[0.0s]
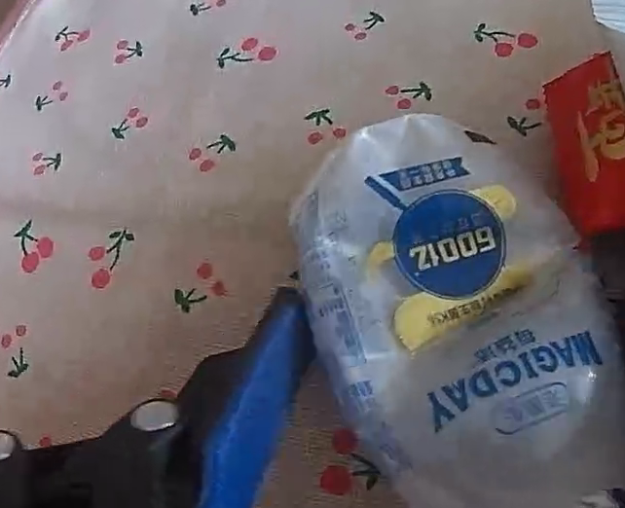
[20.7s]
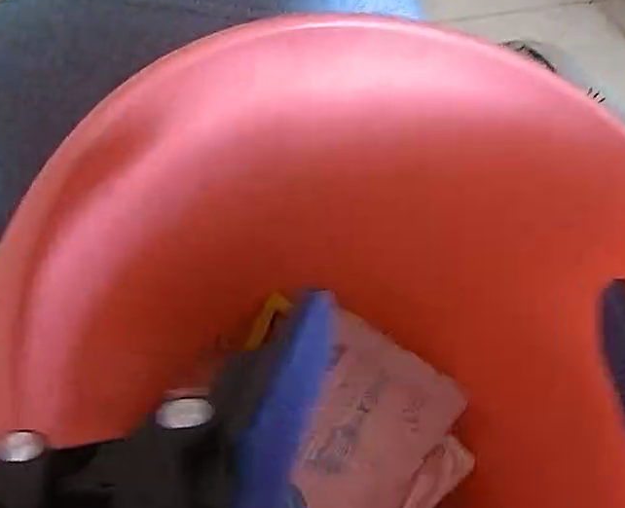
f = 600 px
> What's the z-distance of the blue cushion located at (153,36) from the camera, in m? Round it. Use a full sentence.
Relative to the camera, the blue cushion located at (153,36) sits at a depth of 0.21 m.
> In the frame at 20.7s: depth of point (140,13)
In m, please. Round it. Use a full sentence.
Point (140,13) appears at a camera distance of 0.21 m.
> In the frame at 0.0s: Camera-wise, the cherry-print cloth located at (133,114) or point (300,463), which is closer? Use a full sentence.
Between point (300,463) and the cherry-print cloth located at (133,114), the nearer to the camera turns out to be point (300,463).
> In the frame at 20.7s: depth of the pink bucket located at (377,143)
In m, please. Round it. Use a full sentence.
The range from the camera to the pink bucket located at (377,143) is 0.20 m.
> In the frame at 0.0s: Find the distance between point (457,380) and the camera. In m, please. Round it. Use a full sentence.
Point (457,380) has a depth from the camera of 0.10 m.
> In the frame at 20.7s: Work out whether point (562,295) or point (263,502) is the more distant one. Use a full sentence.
From the camera's viewpoint, the farther of point (562,295) and point (263,502) is point (562,295).
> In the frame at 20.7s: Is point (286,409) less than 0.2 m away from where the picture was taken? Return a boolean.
true
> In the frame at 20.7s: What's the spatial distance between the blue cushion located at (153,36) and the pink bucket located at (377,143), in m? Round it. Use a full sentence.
The 3D distance between the blue cushion located at (153,36) and the pink bucket located at (377,143) comes to 0.10 m.
